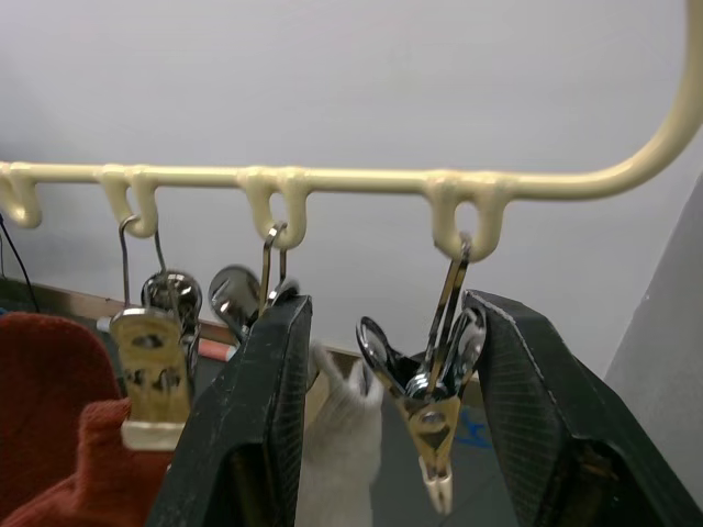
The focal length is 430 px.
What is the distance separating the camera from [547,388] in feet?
0.211

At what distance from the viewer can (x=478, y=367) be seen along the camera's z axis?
0.298 feet

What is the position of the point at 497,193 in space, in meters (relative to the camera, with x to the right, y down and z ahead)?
(0.036, -0.016, 0.103)

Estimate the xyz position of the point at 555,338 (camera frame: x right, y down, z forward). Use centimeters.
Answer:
(3.6, 1.4, 7.5)

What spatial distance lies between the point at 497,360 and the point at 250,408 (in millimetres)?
47

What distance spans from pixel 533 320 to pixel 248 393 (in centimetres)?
5.3

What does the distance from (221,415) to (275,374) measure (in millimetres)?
10

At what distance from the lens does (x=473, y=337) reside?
8.8 cm

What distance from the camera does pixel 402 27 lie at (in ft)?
2.363

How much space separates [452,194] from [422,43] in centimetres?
72.0

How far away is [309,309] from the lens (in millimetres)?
97

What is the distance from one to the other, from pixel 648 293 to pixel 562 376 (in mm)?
900

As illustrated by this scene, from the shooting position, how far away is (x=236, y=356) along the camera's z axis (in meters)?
0.074

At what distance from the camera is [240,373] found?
0.226ft

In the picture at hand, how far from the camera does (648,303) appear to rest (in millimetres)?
791

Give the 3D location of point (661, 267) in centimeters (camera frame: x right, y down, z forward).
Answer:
(56.7, 1.4, 76.3)

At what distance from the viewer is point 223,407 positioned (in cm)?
6.4
